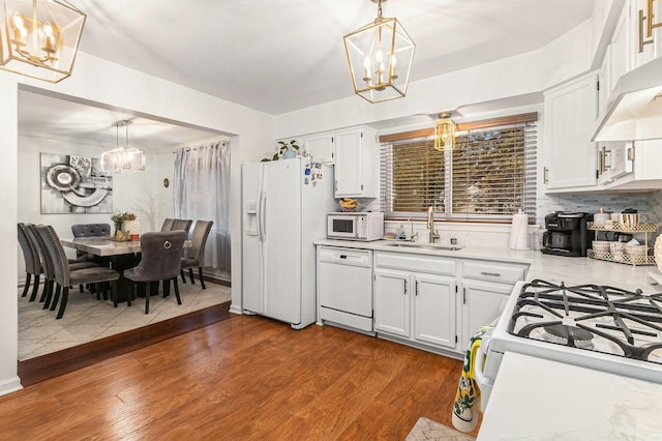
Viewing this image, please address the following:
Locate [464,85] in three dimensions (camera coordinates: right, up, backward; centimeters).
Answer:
(117, 118, -292)

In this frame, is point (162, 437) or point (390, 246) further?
point (390, 246)

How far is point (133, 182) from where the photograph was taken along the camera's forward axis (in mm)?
6445

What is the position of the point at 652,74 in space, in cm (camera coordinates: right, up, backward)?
(69, 31, -71)

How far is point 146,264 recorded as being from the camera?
3.83 meters

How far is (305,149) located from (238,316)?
6.90 feet

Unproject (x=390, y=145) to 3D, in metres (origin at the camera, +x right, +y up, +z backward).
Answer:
(0.67, 0.84, -3.73)

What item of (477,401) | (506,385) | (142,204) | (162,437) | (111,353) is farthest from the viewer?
(142,204)

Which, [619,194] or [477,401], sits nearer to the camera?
[477,401]

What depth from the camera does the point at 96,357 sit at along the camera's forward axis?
2738 mm

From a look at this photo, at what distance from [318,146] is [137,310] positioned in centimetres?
290

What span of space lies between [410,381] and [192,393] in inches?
59.0

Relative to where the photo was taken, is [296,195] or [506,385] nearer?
[506,385]

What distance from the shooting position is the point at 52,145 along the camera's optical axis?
5449 mm

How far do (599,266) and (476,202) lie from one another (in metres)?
1.27

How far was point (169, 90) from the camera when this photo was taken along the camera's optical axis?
3193mm

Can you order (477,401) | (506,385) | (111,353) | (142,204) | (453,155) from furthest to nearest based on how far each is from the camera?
(142,204)
(453,155)
(111,353)
(477,401)
(506,385)

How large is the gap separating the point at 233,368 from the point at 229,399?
0.42m

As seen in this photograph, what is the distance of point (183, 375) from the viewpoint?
8.11 feet

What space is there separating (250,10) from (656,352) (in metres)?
2.45

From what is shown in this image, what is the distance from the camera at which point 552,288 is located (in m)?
1.40

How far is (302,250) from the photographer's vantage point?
340 centimetres

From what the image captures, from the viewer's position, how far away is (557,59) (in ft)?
7.99
